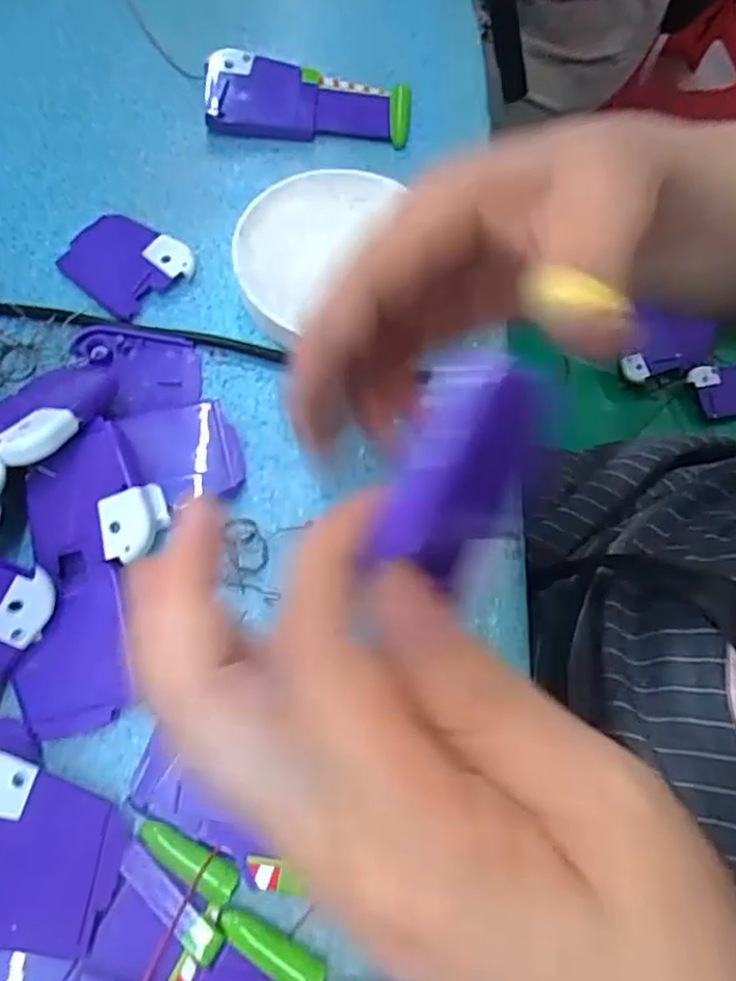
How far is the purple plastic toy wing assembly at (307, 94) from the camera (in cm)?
39.6
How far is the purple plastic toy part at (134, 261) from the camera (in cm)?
35.0
